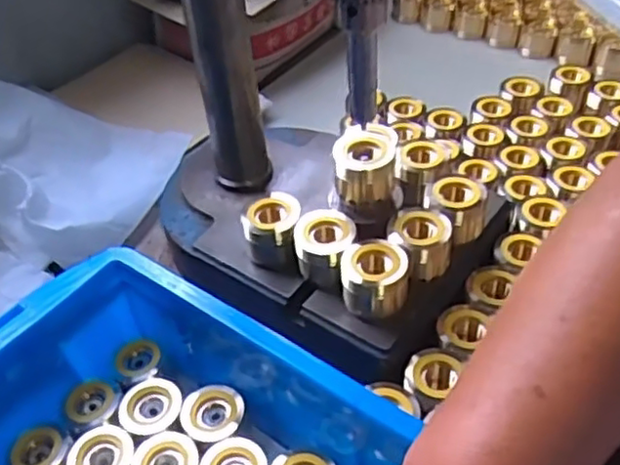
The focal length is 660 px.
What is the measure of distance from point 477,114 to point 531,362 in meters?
0.414

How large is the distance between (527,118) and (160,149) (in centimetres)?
34.6

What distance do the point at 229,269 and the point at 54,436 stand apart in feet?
0.516

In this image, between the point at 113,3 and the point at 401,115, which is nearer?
the point at 401,115

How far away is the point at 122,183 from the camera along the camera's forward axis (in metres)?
0.589

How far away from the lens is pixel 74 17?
731mm

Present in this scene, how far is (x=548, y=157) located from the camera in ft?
1.885

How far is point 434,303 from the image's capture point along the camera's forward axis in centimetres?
43.5

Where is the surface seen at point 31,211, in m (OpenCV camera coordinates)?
(-0.225, -0.017, 0.519)

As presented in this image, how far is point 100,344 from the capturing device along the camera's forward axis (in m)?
0.452

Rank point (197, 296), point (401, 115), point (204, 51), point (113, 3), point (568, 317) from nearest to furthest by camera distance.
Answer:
1. point (568, 317)
2. point (197, 296)
3. point (204, 51)
4. point (401, 115)
5. point (113, 3)

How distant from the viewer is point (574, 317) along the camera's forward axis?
0.841 feet

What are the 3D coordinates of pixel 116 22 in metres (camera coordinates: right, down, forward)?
(-0.225, -0.244, 0.752)

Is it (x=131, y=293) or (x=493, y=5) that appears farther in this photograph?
(x=493, y=5)

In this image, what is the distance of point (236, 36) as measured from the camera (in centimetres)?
44.4

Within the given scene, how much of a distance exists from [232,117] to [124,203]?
14.7 centimetres

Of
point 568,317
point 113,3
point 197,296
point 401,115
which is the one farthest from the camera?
point 113,3

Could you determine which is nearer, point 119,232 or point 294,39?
point 119,232

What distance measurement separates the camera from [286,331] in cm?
43.6

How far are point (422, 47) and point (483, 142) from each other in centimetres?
25.2

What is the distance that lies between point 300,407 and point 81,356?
0.158 meters

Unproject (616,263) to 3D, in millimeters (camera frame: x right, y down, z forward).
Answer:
(118, 12, 260)

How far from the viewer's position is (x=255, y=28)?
0.708 m
